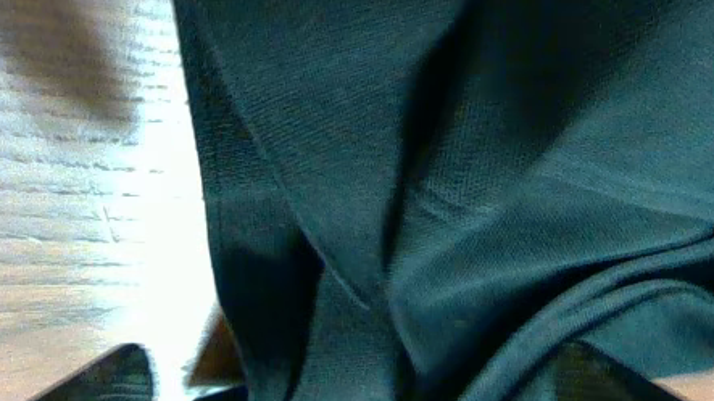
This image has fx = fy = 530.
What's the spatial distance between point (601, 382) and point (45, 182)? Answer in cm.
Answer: 11.7 cm
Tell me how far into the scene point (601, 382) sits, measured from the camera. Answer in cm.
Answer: 8.3 cm
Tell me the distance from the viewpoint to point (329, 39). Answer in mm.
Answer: 97 mm
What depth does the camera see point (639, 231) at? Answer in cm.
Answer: 14.2 cm
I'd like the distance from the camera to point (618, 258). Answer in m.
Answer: 0.146 m
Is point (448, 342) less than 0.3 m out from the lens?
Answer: Yes
